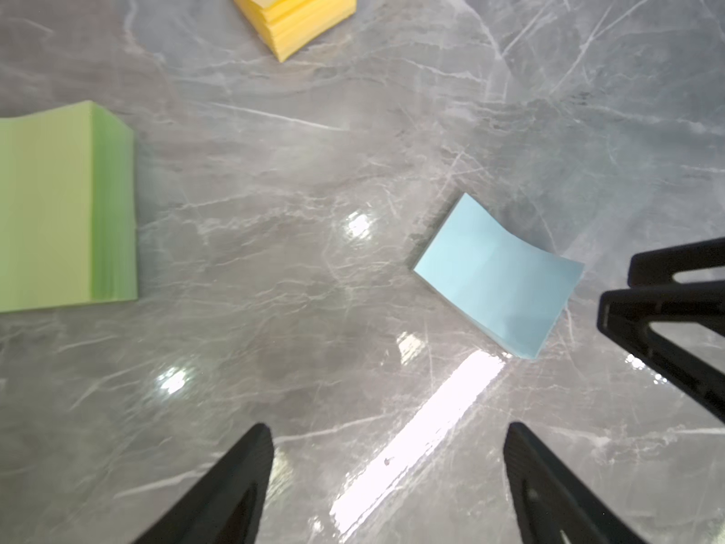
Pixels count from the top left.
**Question:** How would you describe where the blue page is, relative to the fingers, on all three gripper axes? Report lengths in inches. Reply in plain English.
**Answer:** 2.7 inches right, 0.1 inches up and 3.4 inches forward, gripper frame.

